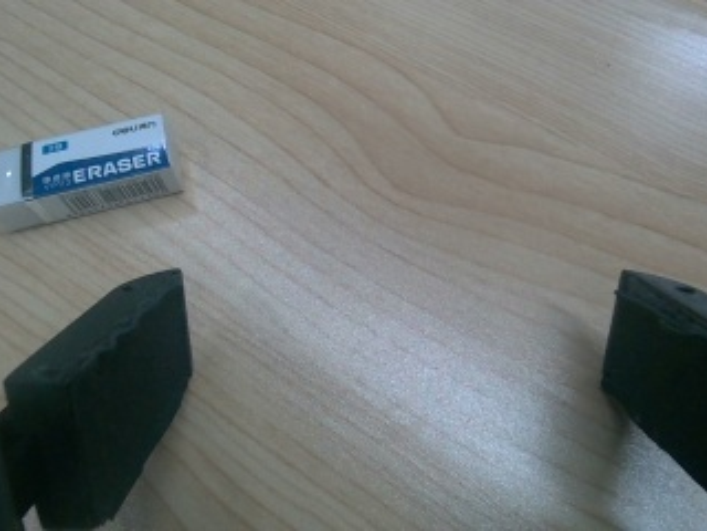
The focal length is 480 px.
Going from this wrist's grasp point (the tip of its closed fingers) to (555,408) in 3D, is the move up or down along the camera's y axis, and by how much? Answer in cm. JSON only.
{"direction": "down", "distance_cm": 2.3}

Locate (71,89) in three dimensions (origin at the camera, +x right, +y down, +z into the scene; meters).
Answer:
(-0.082, -0.051, 0.139)

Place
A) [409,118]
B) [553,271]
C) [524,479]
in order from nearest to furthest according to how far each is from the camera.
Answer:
[524,479], [553,271], [409,118]

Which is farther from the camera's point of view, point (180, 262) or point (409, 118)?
point (409, 118)

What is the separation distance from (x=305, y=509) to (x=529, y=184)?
92 mm

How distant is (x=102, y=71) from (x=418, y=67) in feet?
0.309

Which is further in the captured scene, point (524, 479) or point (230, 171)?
point (230, 171)

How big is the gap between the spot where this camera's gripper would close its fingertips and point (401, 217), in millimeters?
19

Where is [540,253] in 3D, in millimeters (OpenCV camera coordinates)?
(44, -3, 114)

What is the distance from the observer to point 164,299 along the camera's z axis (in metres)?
0.078

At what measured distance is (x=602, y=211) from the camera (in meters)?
0.119

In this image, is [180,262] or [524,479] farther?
[180,262]

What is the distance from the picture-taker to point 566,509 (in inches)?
3.51

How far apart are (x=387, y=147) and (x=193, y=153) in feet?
0.170

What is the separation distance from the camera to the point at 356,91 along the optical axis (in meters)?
0.138

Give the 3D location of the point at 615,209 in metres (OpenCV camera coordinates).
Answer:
(0.066, -0.014, 0.120)

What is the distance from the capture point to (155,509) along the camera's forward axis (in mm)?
88

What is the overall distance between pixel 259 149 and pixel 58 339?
0.078 metres

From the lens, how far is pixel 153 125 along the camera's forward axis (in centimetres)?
11.7

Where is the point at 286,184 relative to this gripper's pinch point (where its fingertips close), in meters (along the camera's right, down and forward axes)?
(-0.026, -0.027, 0.011)

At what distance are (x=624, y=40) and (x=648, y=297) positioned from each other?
110 millimetres

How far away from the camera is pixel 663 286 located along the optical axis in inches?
3.05

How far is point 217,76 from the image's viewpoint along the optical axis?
14.1 cm

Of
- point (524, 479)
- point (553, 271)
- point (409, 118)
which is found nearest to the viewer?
point (524, 479)

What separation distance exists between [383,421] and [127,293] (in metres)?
0.054

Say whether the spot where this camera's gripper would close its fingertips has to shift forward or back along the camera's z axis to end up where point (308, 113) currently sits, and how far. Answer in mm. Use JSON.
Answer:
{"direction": "forward", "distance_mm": 22}

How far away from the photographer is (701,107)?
0.135 metres
